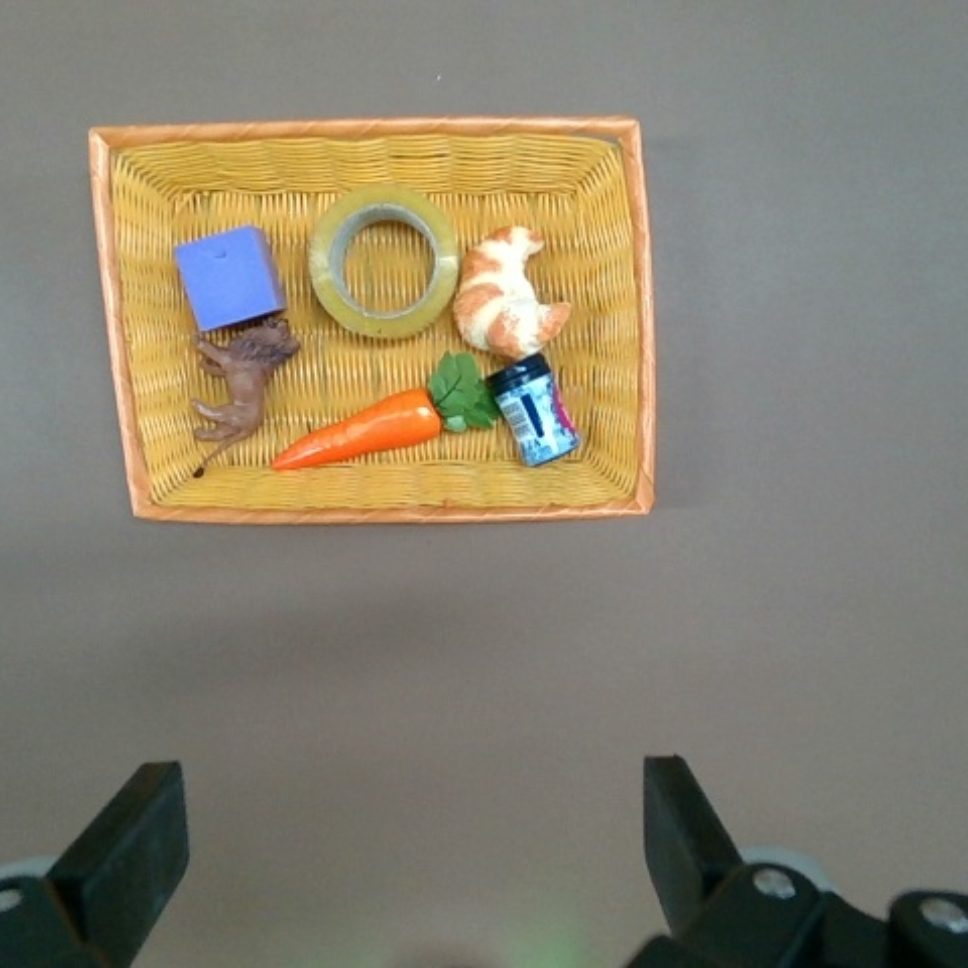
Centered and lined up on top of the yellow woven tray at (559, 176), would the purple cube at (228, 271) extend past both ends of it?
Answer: no
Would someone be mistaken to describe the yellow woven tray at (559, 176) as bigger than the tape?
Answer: no
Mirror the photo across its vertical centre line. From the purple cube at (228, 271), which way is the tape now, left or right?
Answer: left
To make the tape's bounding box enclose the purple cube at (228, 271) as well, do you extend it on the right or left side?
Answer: left
